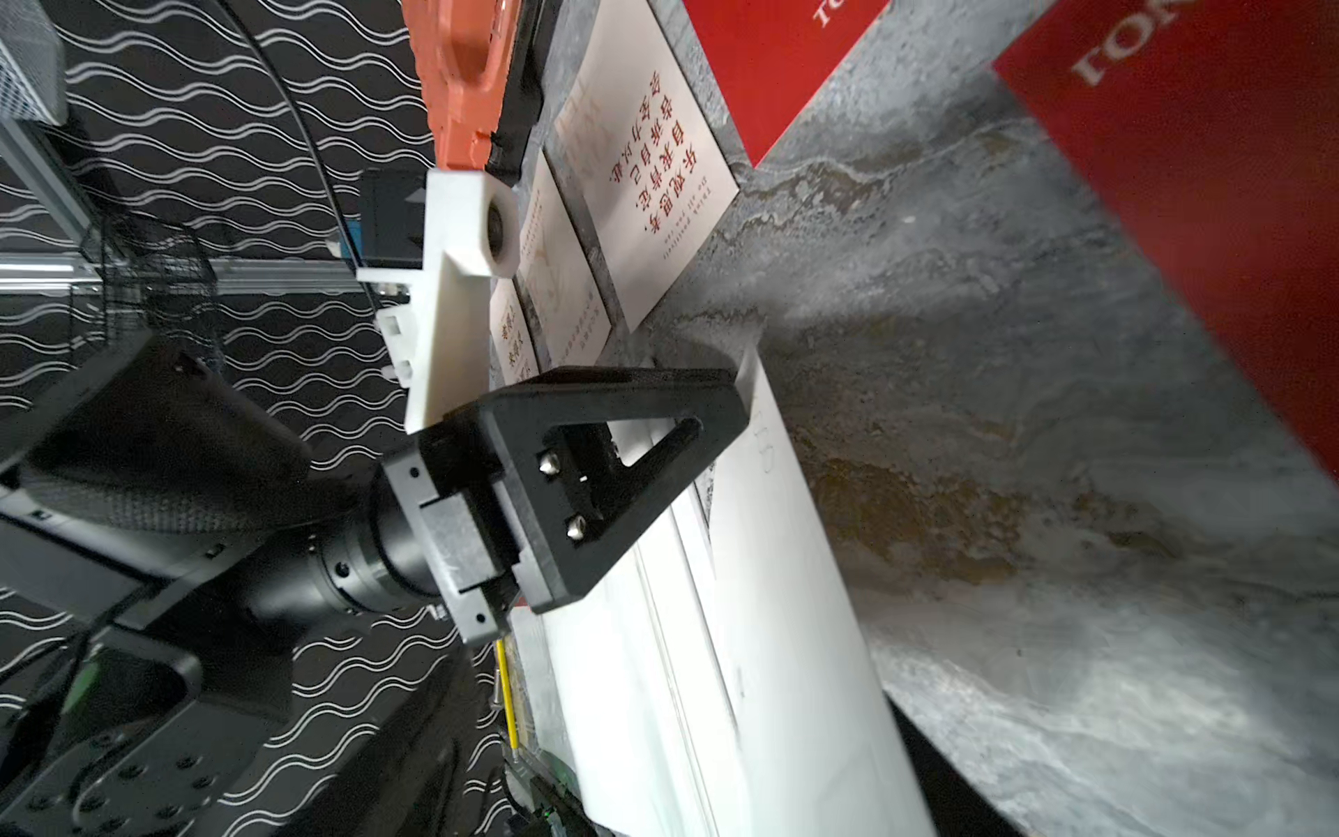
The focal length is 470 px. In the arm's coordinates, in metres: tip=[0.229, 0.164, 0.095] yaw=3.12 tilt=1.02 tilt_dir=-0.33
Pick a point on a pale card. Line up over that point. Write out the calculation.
Pale card: pixel (509, 329)
Going straight down, the gripper lands at: (897, 556)
Error right in the image ≈ -0.377 m
Error up in the image ≈ 0.050 m
Image right, in the arm's axes = (cos(yaw), sin(yaw)) = (cos(3.12), sin(3.12)) = (-1.000, 0.022)
Image up, in the arm's axes = (-sin(yaw), cos(yaw)) = (-0.022, -1.000)
Move = error right × image right + error up × image up = -0.377 × (-1.000, 0.022) + 0.050 × (-0.022, -1.000) = (0.376, -0.058) m
Goal = tip + move = (0.229, 0.164) + (0.376, -0.058) = (0.605, 0.106) m
Distance to move = √(0.376² + (-0.058)²) = 0.380 m
Lined up already (within 0.02 m)? 0.380 ≥ 0.02, so no
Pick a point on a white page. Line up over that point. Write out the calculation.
White page: pixel (639, 144)
Going straight down, the gripper lands at: (897, 556)
Error right in the image ≈ -0.141 m
Error up in the image ≈ 0.142 m
Image right, in the arm's axes = (cos(yaw), sin(yaw)) = (cos(3.12), sin(3.12)) = (-1.000, 0.022)
Image up, in the arm's axes = (-sin(yaw), cos(yaw)) = (-0.022, -1.000)
Move = error right × image right + error up × image up = -0.141 × (-1.000, 0.022) + 0.142 × (-0.022, -1.000) = (0.138, -0.145) m
Goal = tip + move = (0.229, 0.164) + (0.138, -0.145) = (0.367, 0.019) m
Distance to move = √(0.138² + (-0.145)²) = 0.200 m
Lined up already (within 0.02 m)? 0.200 ≥ 0.02, so no
